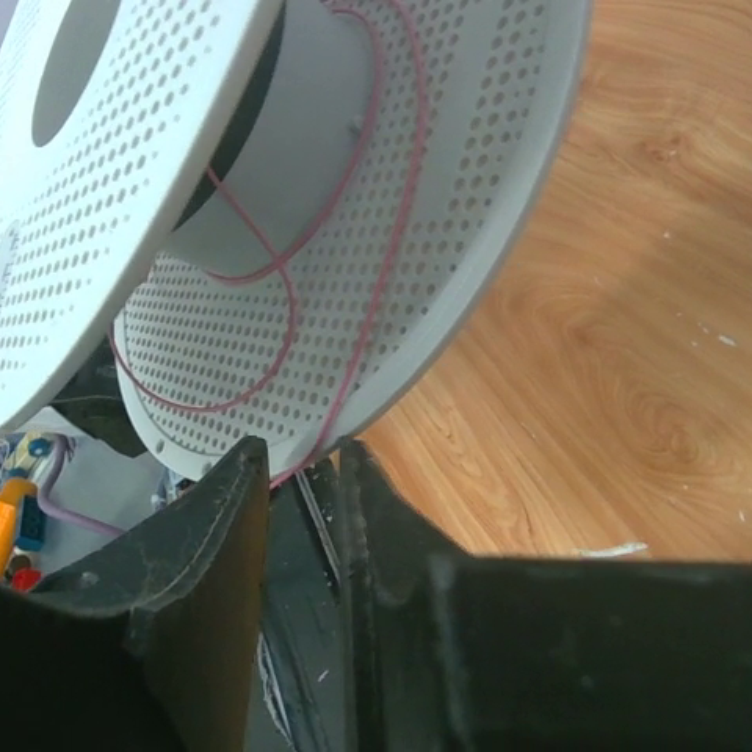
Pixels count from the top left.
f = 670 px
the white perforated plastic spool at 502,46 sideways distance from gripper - right by 41 millimeters
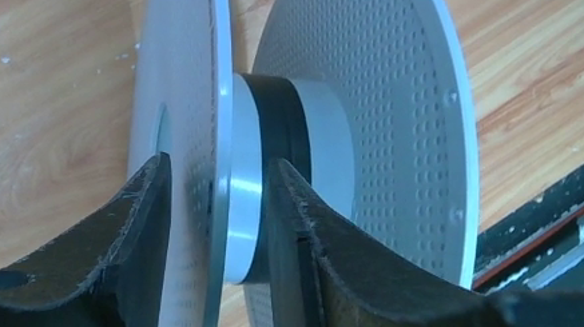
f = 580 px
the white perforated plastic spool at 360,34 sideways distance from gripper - right by 45 millimeters
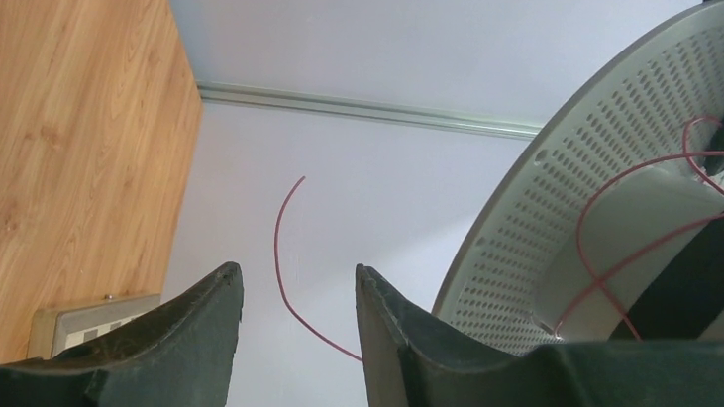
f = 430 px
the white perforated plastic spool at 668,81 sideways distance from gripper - right by 120 millimeters
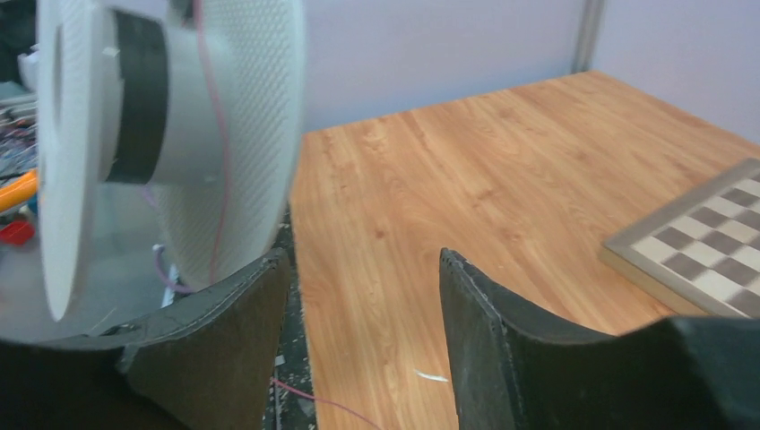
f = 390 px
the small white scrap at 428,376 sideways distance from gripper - right by 56 millimeters
